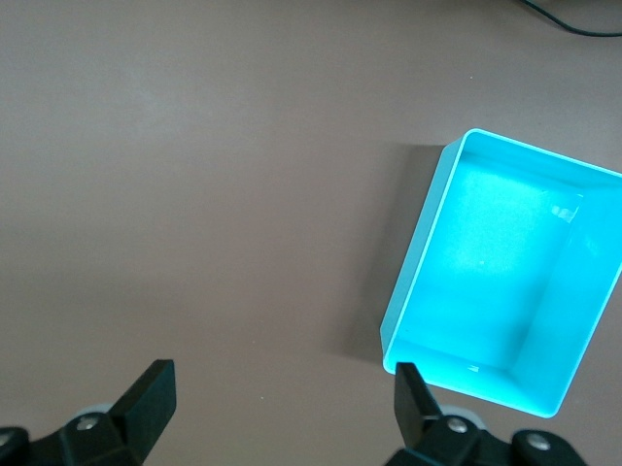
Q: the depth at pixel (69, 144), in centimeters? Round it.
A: Around 55 centimeters.
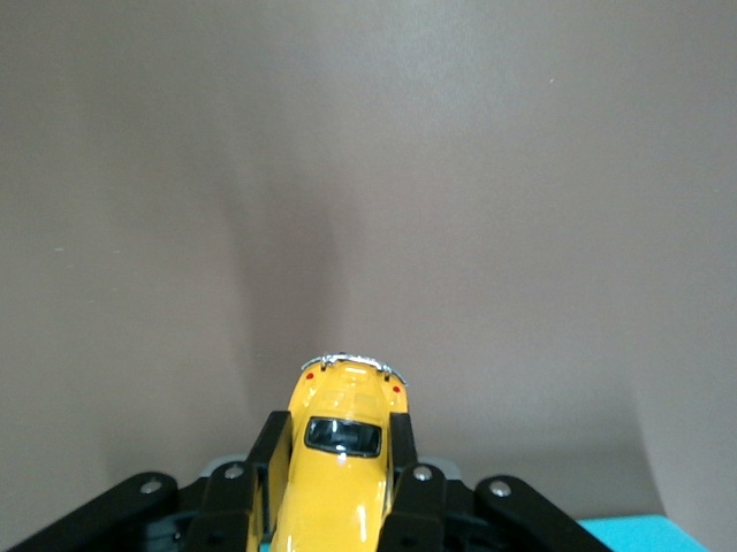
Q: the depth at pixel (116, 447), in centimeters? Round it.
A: Around 28 centimeters.
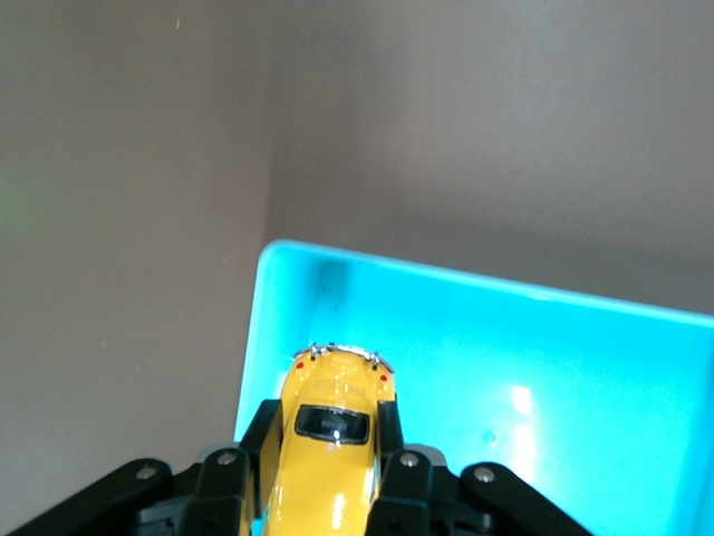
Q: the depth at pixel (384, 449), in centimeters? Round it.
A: Around 12 centimeters.
